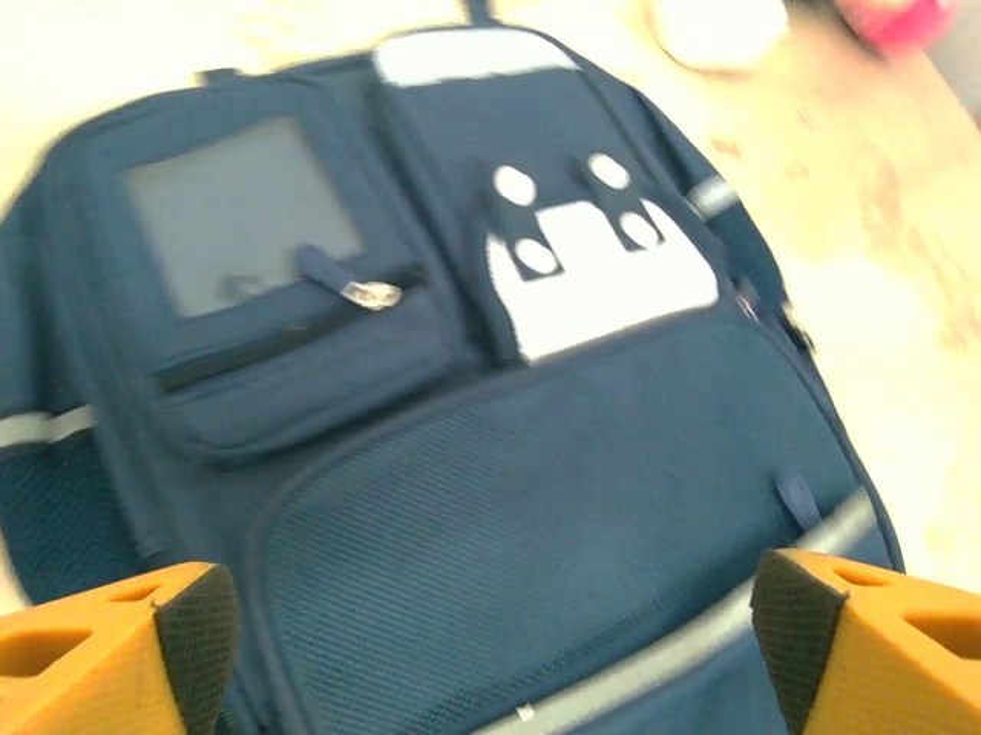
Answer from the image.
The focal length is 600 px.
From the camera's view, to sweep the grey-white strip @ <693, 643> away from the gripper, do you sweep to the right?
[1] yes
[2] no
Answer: [1]
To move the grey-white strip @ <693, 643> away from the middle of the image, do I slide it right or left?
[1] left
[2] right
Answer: [2]
